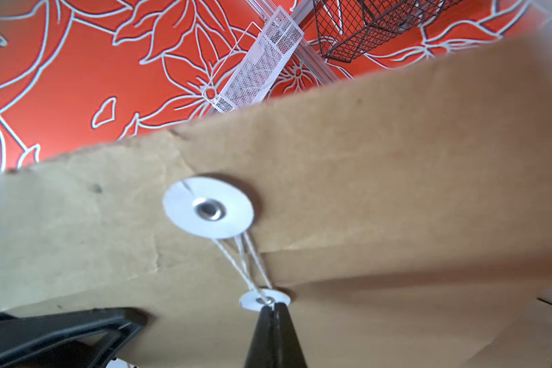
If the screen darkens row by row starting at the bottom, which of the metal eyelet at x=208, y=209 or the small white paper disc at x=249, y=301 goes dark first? the small white paper disc
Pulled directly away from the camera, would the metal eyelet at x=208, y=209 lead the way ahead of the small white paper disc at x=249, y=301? no
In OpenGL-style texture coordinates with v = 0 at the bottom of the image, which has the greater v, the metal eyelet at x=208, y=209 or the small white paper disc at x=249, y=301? the metal eyelet
